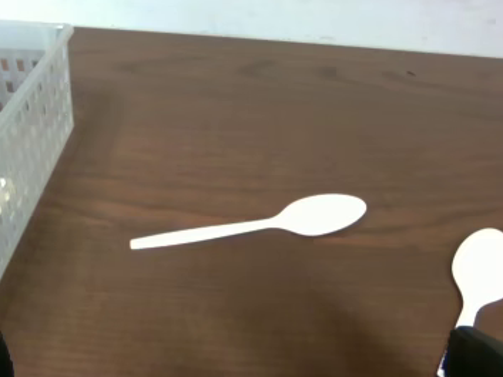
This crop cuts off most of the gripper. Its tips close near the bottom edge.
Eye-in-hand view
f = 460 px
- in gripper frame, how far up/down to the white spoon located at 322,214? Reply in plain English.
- You'd move 3.3 in down.
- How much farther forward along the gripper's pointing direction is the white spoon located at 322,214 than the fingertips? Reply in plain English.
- 9.3 in in the pointing direction.
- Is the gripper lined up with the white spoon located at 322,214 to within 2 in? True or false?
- False.
